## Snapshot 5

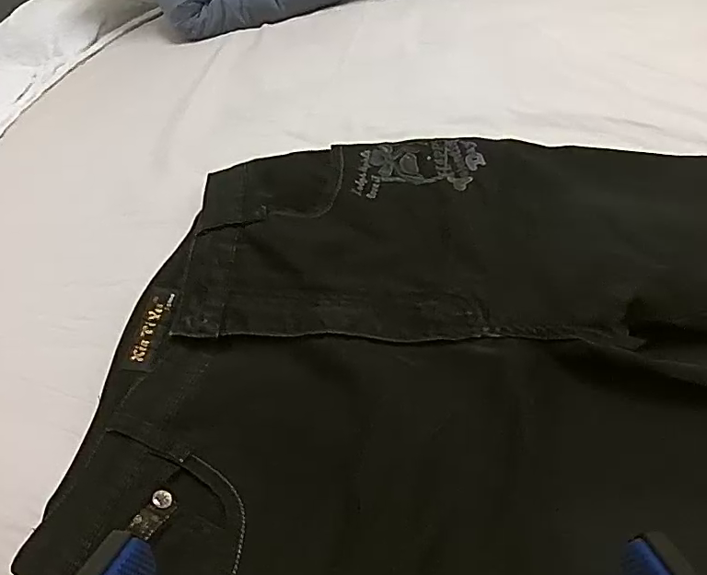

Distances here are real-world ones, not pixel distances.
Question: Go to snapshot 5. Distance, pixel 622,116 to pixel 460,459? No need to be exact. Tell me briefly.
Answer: About 0.40 meters apart.

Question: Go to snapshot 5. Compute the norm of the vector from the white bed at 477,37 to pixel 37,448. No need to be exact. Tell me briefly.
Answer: Estimated: 0.66 meters.

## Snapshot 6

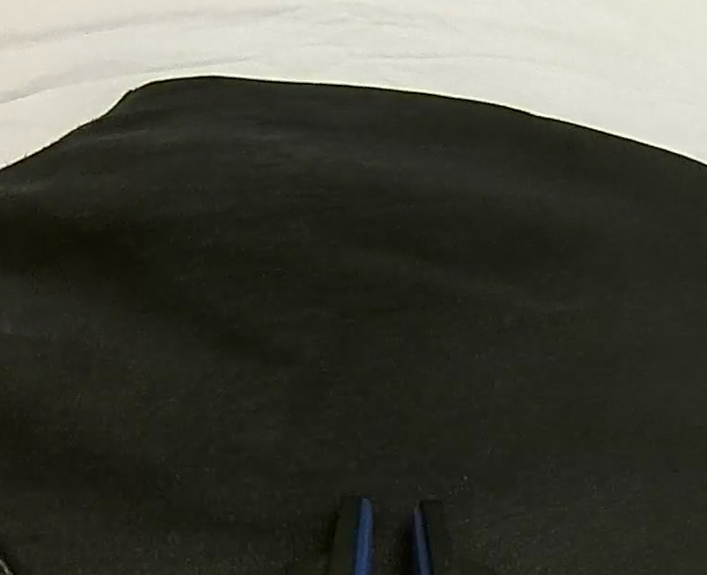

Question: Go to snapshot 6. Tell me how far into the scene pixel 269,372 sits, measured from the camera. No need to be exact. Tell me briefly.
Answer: The camera is 0.14 meters from pixel 269,372.

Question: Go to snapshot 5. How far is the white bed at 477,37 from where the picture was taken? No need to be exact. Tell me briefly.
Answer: Roughly 0.68 meters from the viewpoint.

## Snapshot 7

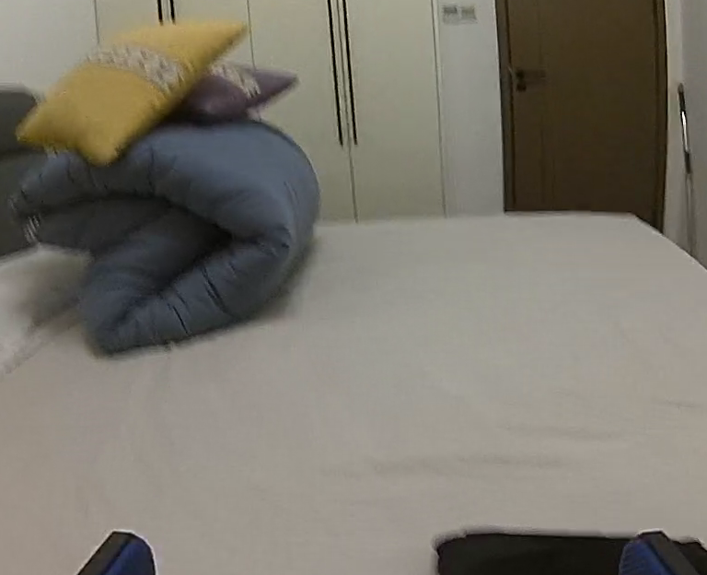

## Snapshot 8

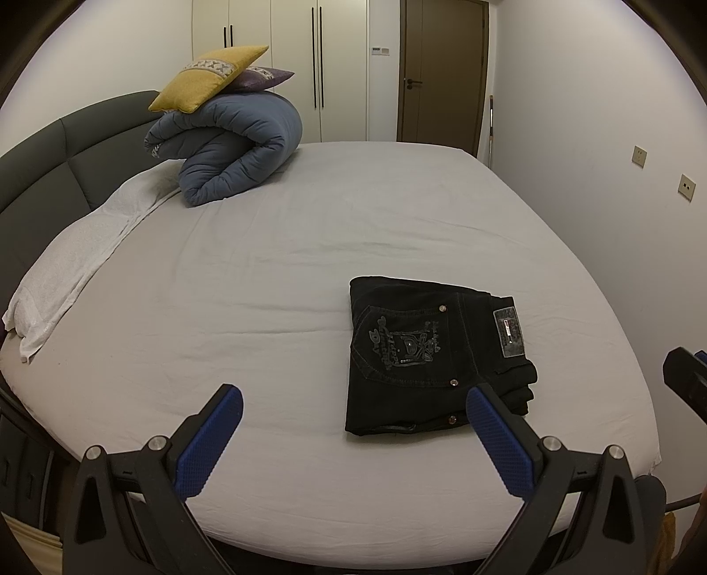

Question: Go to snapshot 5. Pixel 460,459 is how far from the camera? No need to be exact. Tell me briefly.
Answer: Pixel 460,459 sits about 0.26 meters away.

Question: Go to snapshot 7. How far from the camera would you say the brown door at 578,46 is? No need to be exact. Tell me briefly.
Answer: 2.91 meters from the camera.

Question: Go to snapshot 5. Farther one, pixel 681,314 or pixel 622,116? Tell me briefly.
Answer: I think pixel 622,116.

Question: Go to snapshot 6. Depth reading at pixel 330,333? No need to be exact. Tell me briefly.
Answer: Depth: 0.15 meters.

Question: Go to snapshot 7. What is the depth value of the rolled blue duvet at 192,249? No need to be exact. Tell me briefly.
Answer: Its depth is about 1.13 meters.

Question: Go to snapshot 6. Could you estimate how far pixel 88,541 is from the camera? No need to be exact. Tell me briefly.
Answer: Looks like 0.11 meters.

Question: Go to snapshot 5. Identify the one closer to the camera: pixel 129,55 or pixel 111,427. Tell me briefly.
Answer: It's pixel 111,427.

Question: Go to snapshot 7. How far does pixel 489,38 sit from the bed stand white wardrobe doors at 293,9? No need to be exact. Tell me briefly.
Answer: ~1.09 meters

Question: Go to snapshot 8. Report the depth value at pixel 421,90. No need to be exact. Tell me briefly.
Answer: The depth is 2.22 meters.

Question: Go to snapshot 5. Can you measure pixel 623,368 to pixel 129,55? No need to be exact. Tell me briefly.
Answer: Just about 0.89 meters.

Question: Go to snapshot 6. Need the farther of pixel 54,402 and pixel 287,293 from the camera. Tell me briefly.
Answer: The more distant is pixel 287,293.

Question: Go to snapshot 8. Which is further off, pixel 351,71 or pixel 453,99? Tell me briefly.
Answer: Pixel 453,99 is more distant.

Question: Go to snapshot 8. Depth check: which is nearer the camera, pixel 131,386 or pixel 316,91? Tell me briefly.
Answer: Pixel 131,386.

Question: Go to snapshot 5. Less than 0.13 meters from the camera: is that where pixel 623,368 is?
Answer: no

